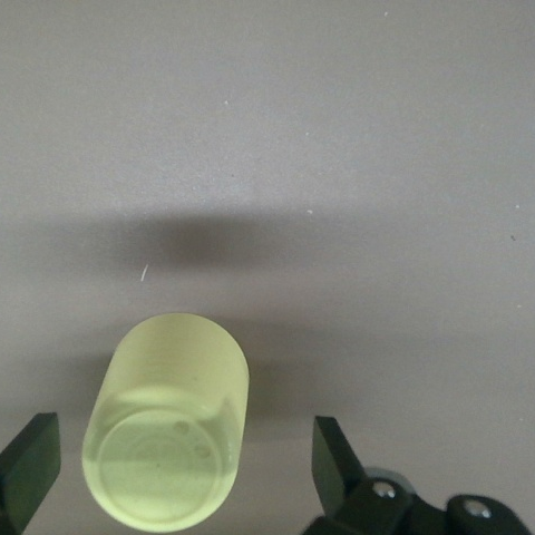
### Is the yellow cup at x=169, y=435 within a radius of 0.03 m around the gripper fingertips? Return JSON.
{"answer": true}

